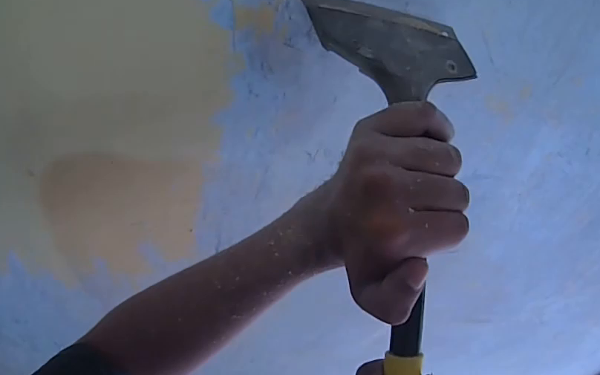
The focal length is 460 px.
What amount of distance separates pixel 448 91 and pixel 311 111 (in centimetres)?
10.0

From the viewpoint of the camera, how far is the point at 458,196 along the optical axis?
0.752ft

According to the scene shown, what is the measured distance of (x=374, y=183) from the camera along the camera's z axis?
220mm

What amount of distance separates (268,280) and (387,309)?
10.1cm

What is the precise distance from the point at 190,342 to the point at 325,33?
0.764 ft

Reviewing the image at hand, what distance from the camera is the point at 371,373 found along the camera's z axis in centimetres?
24.1

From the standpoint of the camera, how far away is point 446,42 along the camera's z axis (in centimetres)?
26.2

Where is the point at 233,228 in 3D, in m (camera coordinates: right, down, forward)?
(-0.062, 0.038, 0.422)

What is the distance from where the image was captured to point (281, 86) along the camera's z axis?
0.300m

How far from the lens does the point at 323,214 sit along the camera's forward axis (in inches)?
11.02

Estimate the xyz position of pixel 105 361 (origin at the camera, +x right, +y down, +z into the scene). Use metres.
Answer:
(-0.145, 0.132, 0.306)

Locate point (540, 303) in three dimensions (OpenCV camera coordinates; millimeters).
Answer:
(384, 164, 627)

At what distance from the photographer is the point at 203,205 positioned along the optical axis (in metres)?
0.395

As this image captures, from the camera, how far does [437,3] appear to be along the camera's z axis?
0.844ft

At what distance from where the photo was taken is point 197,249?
1.435ft

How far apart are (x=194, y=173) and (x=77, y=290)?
0.272 m
